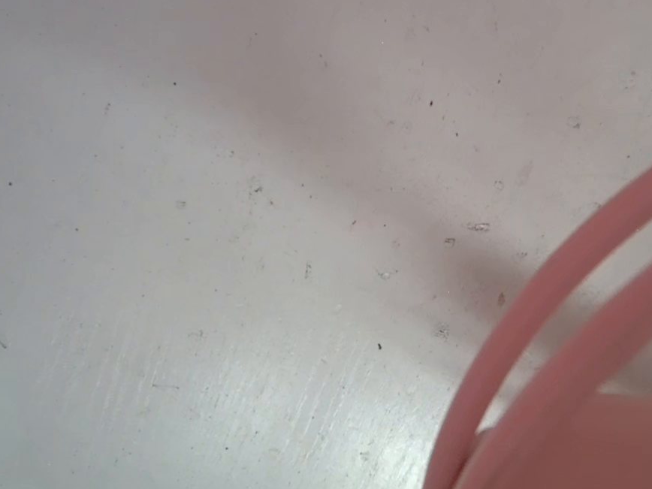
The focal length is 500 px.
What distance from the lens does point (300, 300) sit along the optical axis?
19.1cm

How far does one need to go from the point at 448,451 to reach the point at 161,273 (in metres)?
0.14

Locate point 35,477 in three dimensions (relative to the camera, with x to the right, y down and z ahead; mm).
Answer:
(-108, 85, 217)

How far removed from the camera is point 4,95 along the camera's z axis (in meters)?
0.20

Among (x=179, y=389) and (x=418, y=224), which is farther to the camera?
(x=179, y=389)

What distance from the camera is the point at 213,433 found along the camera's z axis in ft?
0.67

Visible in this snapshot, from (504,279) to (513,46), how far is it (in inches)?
3.01

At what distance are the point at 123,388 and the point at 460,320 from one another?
0.422 ft

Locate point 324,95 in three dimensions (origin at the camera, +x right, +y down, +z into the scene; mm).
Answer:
(1, -48, 180)

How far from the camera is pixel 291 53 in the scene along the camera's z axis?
181mm

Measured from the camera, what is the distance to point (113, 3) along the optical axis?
18.9 centimetres

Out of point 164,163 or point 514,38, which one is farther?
point 164,163

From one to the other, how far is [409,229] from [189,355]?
93mm

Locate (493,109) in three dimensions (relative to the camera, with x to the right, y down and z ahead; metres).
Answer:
(0.059, -0.044, 0.171)

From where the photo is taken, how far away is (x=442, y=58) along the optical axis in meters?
0.17

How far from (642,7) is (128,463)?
24.5 cm

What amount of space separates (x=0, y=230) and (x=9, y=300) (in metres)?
0.02

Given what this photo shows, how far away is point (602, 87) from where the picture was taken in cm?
16.3

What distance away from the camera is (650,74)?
0.525ft

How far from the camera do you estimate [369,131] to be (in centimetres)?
17.9
